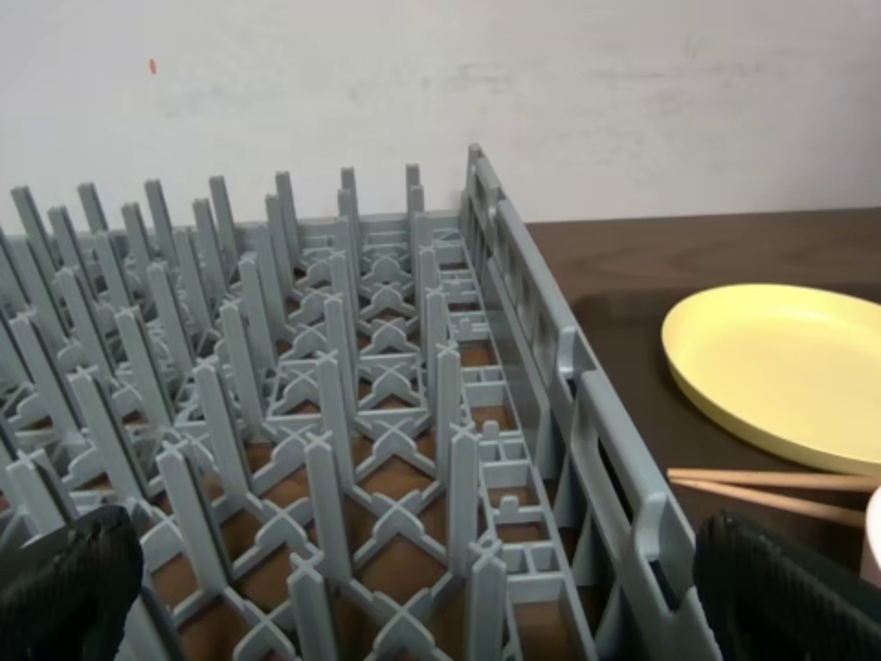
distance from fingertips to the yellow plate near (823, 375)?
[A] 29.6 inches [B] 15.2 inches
B
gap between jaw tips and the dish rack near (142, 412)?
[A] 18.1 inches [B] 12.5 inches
B
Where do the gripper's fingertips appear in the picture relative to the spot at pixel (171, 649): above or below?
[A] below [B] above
B
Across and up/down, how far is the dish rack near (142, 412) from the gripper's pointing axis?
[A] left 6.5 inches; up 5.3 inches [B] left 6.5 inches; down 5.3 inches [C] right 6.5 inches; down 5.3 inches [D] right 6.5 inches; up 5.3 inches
B
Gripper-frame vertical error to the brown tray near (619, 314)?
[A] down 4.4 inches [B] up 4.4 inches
A
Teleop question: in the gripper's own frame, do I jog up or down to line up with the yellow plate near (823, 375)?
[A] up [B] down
B
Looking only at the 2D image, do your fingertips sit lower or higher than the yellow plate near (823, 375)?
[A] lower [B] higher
A
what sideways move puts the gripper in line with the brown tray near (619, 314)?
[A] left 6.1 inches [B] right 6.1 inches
B
